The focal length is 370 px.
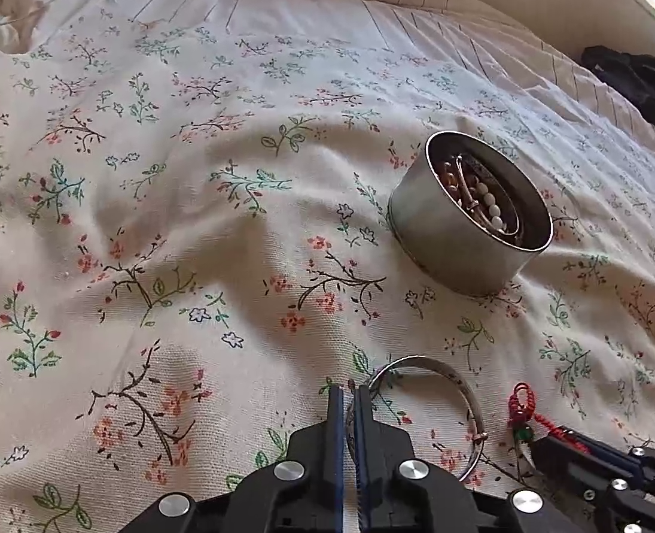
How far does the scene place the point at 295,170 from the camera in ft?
0.711

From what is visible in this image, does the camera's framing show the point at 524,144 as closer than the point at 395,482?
No

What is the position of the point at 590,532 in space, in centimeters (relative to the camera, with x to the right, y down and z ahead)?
(12.1, 11.7, 10.2)

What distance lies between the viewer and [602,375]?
17.8cm

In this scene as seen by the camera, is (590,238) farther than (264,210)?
Yes

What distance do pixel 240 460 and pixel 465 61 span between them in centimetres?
65.1

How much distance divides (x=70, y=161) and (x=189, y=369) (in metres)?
0.154

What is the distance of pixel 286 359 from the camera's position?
0.149 metres

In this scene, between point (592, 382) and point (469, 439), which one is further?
point (592, 382)

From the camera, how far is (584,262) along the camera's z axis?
0.227 meters

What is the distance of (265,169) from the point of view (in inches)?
8.36

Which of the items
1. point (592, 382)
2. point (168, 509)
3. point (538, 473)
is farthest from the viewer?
point (592, 382)

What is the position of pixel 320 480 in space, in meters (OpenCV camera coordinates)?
(-0.002, 0.049, 0.074)

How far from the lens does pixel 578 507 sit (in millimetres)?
116

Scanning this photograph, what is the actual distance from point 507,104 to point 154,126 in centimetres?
39.9

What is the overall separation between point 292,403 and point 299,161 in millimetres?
145

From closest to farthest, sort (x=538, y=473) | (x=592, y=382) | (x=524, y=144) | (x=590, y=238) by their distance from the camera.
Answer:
(x=538, y=473) < (x=592, y=382) < (x=590, y=238) < (x=524, y=144)

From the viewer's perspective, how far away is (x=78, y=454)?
0.299 feet

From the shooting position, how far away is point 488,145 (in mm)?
233

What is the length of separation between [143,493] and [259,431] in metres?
0.049

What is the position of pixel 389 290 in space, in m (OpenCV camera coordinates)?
(0.030, 0.011, 0.180)

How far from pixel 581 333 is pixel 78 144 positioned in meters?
0.346

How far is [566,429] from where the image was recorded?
13.8 centimetres
